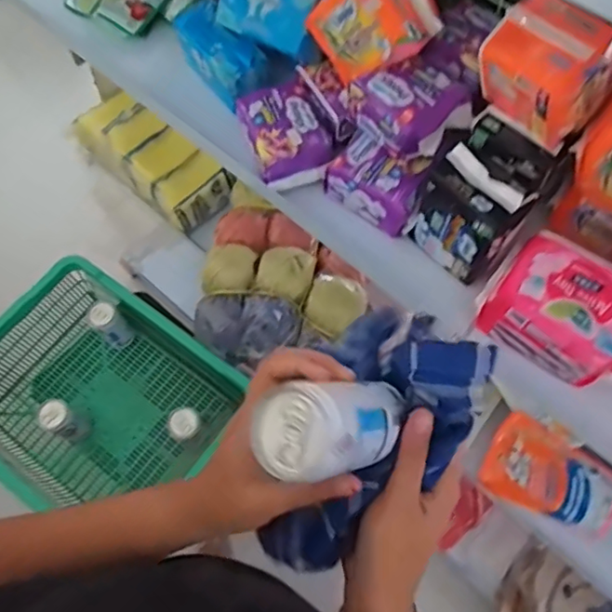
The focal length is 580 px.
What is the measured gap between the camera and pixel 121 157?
1101 mm

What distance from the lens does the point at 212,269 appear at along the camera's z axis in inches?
35.71

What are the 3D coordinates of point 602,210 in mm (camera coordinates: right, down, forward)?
(309, -99, 600)

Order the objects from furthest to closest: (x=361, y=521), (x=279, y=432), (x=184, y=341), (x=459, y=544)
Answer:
(x=459, y=544) > (x=184, y=341) > (x=361, y=521) > (x=279, y=432)

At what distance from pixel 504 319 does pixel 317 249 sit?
15.68 inches

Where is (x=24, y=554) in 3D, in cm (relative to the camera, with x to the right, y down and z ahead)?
(-18.3, 16.2, 37.4)

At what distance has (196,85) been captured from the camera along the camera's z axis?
1.180 meters

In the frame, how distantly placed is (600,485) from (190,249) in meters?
0.831

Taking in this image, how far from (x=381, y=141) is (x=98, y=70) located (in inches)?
28.60

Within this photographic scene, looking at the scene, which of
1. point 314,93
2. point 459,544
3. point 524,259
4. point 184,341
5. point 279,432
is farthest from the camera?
point 459,544

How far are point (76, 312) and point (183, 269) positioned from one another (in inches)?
8.99

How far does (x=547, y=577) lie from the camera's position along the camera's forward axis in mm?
1057

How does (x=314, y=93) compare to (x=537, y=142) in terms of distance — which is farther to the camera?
(x=314, y=93)

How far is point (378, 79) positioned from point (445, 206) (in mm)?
160

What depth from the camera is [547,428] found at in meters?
0.904

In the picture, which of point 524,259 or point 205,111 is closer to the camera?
point 524,259

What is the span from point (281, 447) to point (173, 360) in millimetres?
760

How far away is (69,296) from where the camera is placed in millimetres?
1038

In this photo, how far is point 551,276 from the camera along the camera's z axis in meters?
0.538

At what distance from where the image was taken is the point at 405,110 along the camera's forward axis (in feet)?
1.932

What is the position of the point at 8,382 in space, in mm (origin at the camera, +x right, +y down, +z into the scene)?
(-517, 134, 1002)

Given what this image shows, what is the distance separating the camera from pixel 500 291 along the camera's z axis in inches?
21.83

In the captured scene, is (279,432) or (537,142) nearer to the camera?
(279,432)
